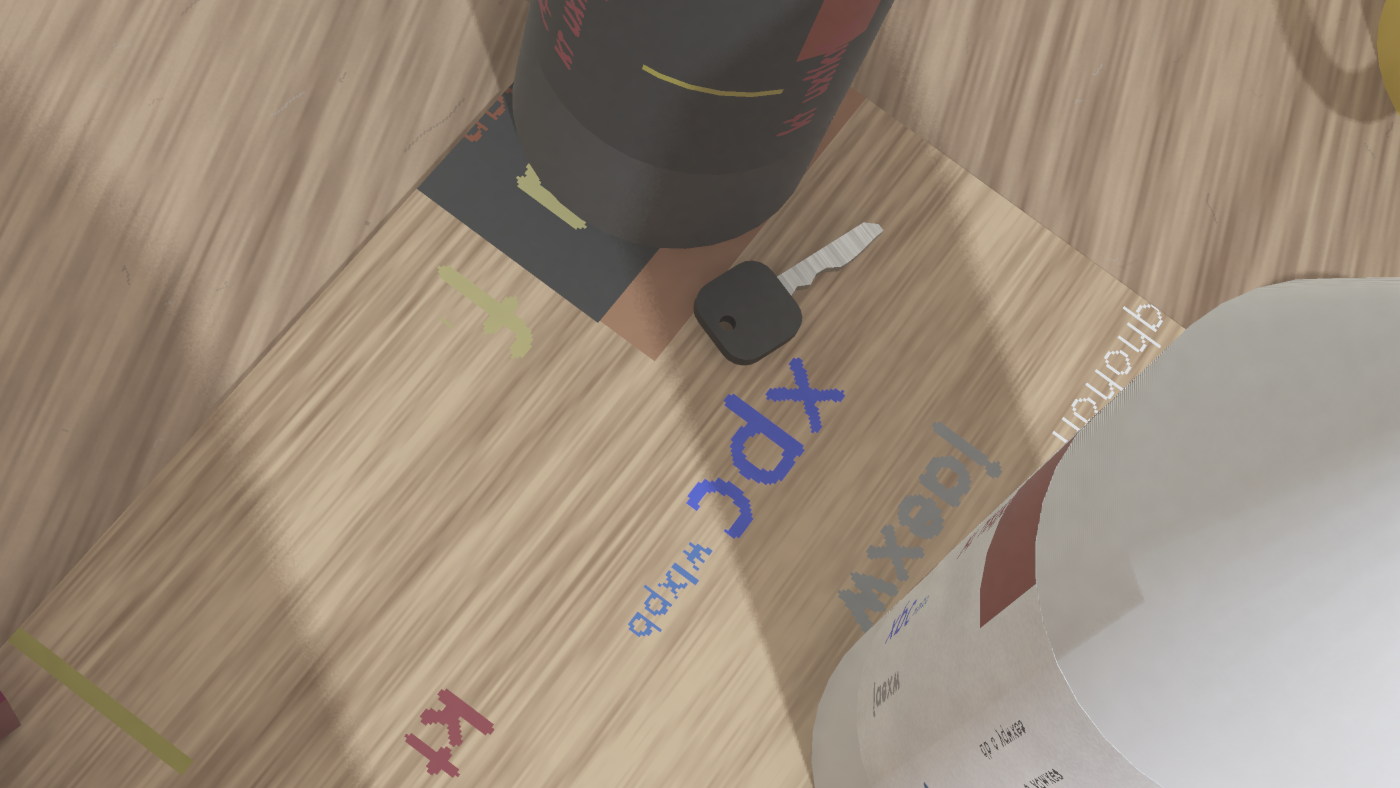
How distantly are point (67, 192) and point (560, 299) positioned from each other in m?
0.116

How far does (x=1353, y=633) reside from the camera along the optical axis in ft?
0.872

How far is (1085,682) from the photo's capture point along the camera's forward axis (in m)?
0.313

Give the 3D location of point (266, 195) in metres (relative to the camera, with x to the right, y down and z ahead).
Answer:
(-0.102, -0.047, 0.486)

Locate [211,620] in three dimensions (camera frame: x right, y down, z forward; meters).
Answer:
(-0.105, 0.049, 0.448)

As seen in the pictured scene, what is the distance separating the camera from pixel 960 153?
1.725ft

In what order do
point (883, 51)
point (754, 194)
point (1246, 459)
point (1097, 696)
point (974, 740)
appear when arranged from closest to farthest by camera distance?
point (1246, 459)
point (1097, 696)
point (974, 740)
point (754, 194)
point (883, 51)

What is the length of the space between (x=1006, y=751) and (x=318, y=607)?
170mm

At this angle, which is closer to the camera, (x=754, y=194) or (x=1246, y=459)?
(x=1246, y=459)

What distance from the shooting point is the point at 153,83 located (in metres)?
0.491

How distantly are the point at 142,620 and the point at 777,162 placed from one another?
17.2cm

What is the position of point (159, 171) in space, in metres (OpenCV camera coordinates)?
(-0.126, -0.052, 0.484)

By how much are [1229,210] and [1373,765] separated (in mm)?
276

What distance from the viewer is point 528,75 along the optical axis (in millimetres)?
478

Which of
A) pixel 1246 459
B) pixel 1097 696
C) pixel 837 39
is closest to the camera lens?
pixel 1246 459

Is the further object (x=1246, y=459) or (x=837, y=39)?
(x=837, y=39)

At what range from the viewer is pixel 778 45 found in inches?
16.18

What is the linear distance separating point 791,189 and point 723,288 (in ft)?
0.100

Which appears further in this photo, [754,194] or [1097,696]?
[754,194]

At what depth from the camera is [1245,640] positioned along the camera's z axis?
276 millimetres

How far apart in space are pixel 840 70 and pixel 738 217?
0.063 meters

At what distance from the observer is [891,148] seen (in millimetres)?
521

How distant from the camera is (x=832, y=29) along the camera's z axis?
0.412m
